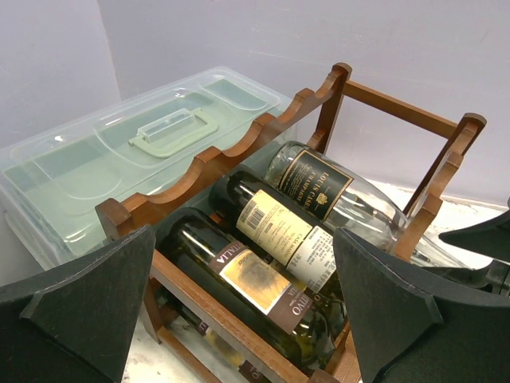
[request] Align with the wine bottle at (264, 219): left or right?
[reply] To bring the tool in line with the wine bottle at (264, 219), nudge it right.
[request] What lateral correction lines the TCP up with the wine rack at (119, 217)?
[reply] The off-center distance of the wine rack at (119, 217) from the gripper centerline is 10.4 cm to the left.
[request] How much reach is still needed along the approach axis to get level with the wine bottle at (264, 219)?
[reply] Projected onto the approach axis, the distance from the fingertips to the wine bottle at (264, 219) comes to 13.1 cm.
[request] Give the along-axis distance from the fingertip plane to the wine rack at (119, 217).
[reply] In the gripper's forward direction, the gap from the tips to the wine rack at (119, 217) measures 6.6 cm.
